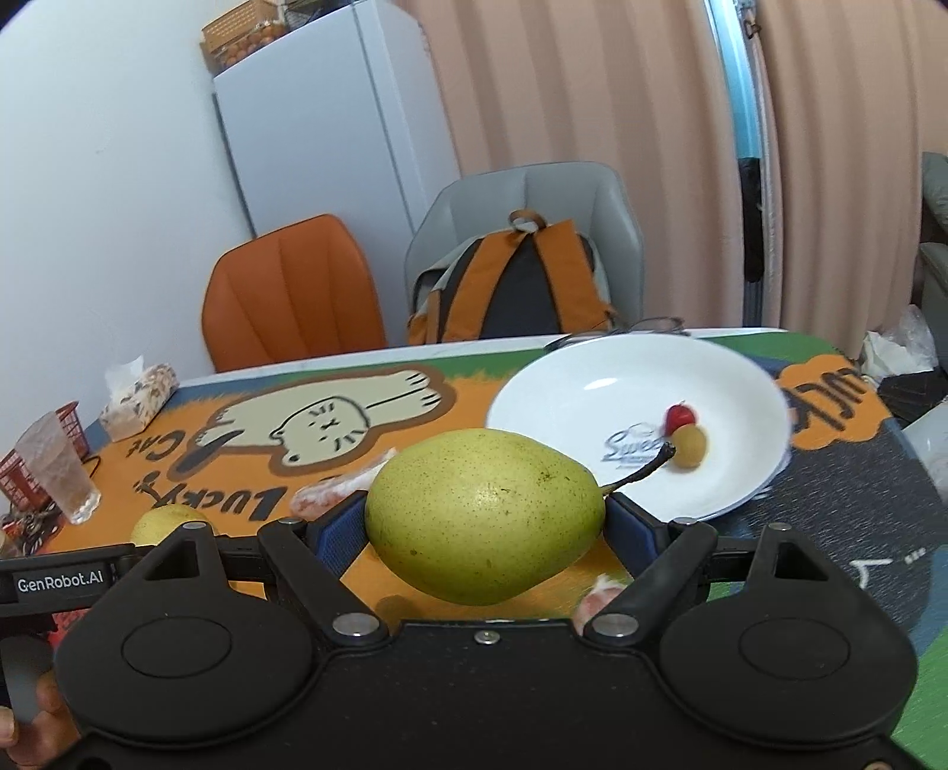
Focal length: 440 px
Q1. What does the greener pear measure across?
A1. about 6.4 centimeters

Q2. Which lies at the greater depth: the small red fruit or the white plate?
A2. the white plate

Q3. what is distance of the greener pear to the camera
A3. about 10.9 centimeters

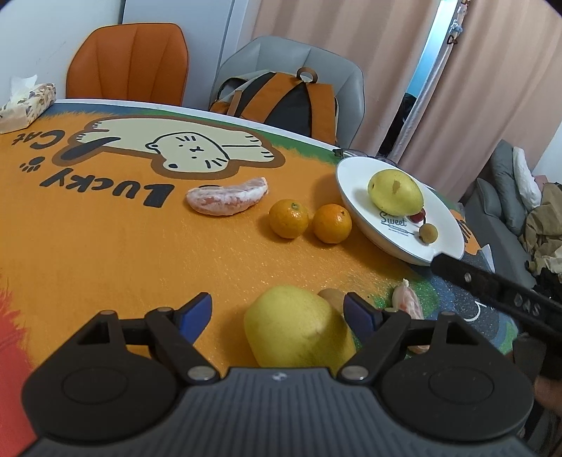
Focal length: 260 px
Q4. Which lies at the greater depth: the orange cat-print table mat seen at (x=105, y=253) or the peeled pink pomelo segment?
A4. the peeled pink pomelo segment

